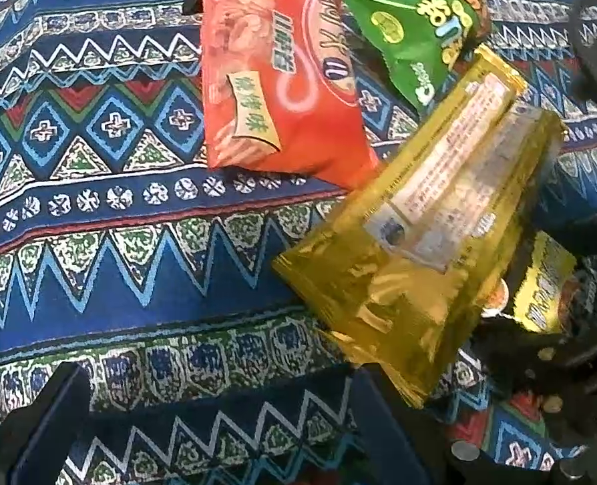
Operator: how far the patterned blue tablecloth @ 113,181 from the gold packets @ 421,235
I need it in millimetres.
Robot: Approx. 134 mm.
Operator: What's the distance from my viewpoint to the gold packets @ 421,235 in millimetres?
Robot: Approx. 148 mm.
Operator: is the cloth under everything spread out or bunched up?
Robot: It's spread out mostly flat.
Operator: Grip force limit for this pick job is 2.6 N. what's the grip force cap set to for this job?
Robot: 2.6 N
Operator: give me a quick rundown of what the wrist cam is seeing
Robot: Several shiny snack-style packets are grouped toward the top and right of a patterned cloth. There are red, green and gold ones, plus a partly hidden yellow and black one at the right. Dark gripper parts show along the bottom edge.
